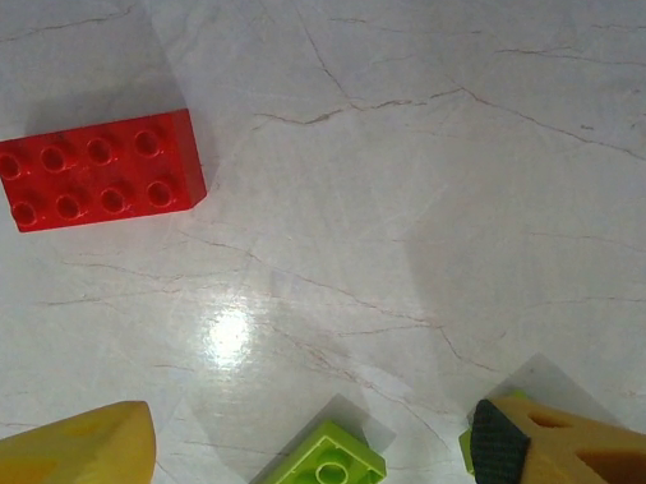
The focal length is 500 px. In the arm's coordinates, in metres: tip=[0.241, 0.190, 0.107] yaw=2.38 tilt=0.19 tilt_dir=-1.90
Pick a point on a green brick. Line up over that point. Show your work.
Green brick: pixel (332, 469)
Where the gripper would land: (333, 260)
Gap right in the picture ~ 0.000 m
Gap up in the picture ~ -0.090 m
Picture right, in the arm's axes = (cos(yaw), sin(yaw)) = (cos(2.38), sin(2.38)) = (-0.724, 0.690)
Picture up, in the arm's axes = (-sin(yaw), cos(yaw)) = (-0.690, -0.724)
Move = gap right * picture right + gap up * picture up = 0.000 * (-0.724, 0.690) + (-0.090) * (-0.690, -0.724) = (0.062, 0.065) m
Goal = tip + move = (0.241, 0.190) + (0.062, 0.065) = (0.303, 0.255) m
Distance to move = sqrt(0.062**2 + 0.065**2) = 0.090 m
Lined up already (within 0.02 m)? 0.090 >= 0.02, so no
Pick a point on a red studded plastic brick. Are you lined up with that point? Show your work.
Red studded plastic brick: pixel (125, 169)
Where the gripper would land: (333, 260)
Gap right in the picture ~ -0.066 m
Gap up in the picture ~ 0.038 m
Picture right, in the arm's axes = (cos(yaw), sin(yaw)) = (cos(2.38), sin(2.38)) = (-0.724, 0.690)
Picture up, in the arm's axes = (-sin(yaw), cos(yaw)) = (-0.690, -0.724)
Move = gap right * picture right + gap up * picture up = -0.066 * (-0.724, 0.690) + 0.038 * (-0.690, -0.724) = (0.022, -0.073) m
Goal = tip + move = (0.241, 0.190) + (0.022, -0.073) = (0.263, 0.117) m
Distance to move = sqrt(0.022**2 + (-0.073)**2) = 0.076 m
Lined up (within 0.02 m)? 0.076 >= 0.02, so no
